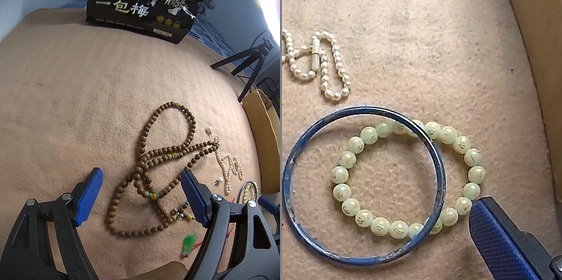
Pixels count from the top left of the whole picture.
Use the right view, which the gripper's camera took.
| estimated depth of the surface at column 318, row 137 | 5.4 inches |
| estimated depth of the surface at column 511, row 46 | 6.6 inches |
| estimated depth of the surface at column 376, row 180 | 5.3 inches |
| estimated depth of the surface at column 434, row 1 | 6.9 inches |
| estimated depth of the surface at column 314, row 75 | 5.9 inches |
